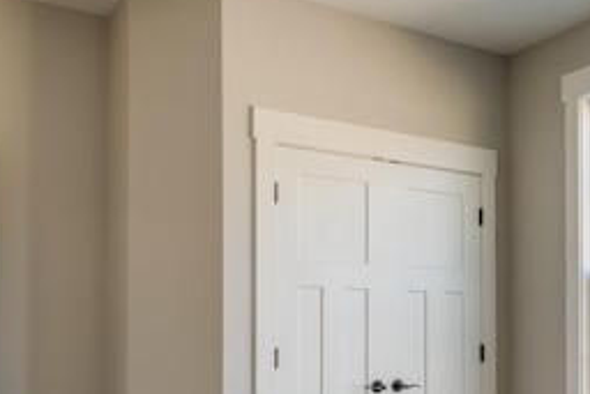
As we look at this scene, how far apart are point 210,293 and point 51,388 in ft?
3.00

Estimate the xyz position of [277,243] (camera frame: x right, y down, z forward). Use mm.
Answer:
(-66, 214, 3292)

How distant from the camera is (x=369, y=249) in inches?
138

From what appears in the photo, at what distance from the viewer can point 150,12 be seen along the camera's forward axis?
3.45 metres

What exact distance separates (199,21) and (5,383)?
179 cm

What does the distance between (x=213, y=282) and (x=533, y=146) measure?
184 centimetres

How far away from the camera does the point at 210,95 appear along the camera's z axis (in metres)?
3.30

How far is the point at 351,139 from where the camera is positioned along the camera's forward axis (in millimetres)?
3528

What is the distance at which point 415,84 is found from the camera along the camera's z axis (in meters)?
3.77

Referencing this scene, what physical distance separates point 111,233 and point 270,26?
1190 mm

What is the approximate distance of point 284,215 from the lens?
3330 millimetres

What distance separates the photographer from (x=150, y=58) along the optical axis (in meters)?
3.41

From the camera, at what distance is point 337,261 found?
3430mm

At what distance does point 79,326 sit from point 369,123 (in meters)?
1.67

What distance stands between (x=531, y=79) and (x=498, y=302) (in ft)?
3.92

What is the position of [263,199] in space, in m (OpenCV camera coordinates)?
(-0.12, 0.02, 3.28)

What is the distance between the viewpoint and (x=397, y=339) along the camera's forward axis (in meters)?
3.50

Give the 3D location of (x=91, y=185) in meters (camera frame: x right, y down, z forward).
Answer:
(-0.94, -0.03, 3.65)
